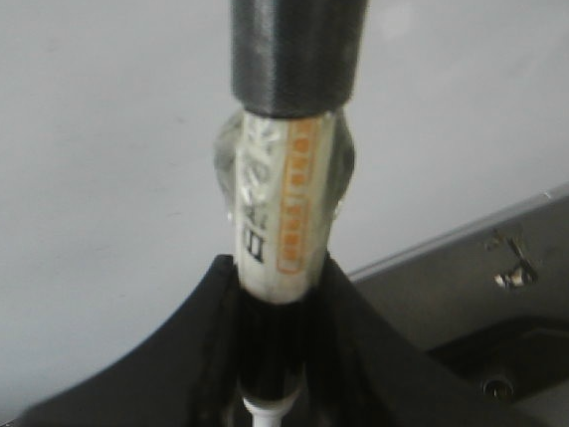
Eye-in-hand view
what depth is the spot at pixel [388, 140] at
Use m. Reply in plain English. The camera is separated from the spot at pixel [388, 140] by 0.290 meters.
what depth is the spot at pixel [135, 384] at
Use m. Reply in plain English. The camera is separated from the spot at pixel [135, 384] by 0.067 meters.
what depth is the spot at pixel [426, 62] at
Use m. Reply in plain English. The camera is separated from the spot at pixel [426, 62] by 0.251 meters.
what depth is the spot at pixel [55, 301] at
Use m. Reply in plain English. The camera is separated from the spot at pixel [55, 301] by 0.311 meters.
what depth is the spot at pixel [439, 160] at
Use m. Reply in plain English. The camera is separated from the spot at pixel [439, 160] by 0.321 meters.
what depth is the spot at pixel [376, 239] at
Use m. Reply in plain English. The camera is separated from the spot at pixel [376, 239] by 0.376 meters.
